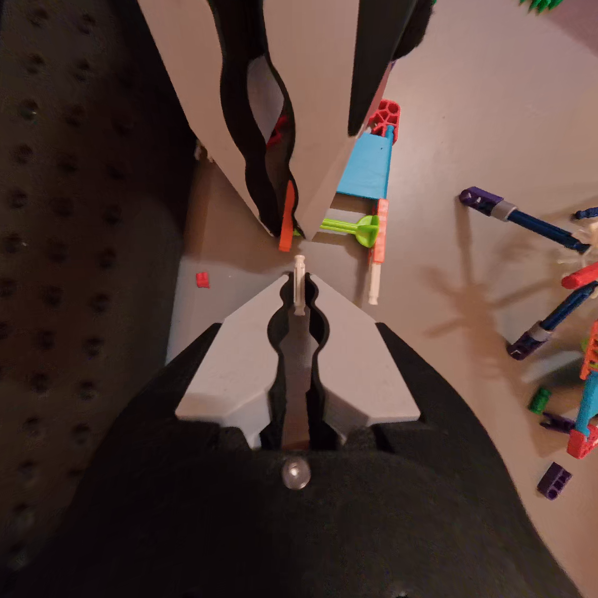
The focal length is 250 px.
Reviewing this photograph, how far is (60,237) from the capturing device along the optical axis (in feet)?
0.402

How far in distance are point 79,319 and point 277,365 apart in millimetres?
113

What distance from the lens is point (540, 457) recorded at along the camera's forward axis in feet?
0.575

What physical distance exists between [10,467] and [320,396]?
0.167 meters

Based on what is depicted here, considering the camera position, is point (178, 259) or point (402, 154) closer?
point (178, 259)

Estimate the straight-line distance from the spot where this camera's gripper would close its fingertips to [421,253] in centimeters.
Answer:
8.1

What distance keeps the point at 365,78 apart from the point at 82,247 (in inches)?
5.54

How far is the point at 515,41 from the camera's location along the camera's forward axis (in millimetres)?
163

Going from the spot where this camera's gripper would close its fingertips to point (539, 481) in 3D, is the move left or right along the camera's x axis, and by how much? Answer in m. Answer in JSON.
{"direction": "right", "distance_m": 0.168}

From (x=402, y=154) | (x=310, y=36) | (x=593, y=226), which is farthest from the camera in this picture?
(x=402, y=154)

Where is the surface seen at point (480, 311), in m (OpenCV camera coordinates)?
(0.122, 0.009, 0.168)

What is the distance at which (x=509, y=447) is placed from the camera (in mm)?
173

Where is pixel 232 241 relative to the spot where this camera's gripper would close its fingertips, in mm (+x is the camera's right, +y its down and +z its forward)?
(-41, -20, 0)

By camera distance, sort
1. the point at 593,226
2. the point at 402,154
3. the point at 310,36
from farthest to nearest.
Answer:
the point at 402,154, the point at 593,226, the point at 310,36

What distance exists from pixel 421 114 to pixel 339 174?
11.2 centimetres

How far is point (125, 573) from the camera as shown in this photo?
38 millimetres

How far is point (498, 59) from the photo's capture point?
163 mm

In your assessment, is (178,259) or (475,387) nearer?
(178,259)

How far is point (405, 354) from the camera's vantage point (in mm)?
82

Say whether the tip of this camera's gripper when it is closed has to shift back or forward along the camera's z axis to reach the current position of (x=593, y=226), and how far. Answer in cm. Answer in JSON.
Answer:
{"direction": "back", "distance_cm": 3.9}

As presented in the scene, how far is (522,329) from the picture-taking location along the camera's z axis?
17.1 cm

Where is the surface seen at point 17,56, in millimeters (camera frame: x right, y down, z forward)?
(-133, -114, 118)

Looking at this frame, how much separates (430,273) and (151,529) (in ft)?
0.571

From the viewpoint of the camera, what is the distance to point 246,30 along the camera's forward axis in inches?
3.19

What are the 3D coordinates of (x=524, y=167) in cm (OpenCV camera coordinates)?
(15.1, -8.8, 16.7)

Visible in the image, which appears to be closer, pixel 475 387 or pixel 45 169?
pixel 45 169

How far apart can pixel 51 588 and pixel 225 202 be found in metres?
0.152
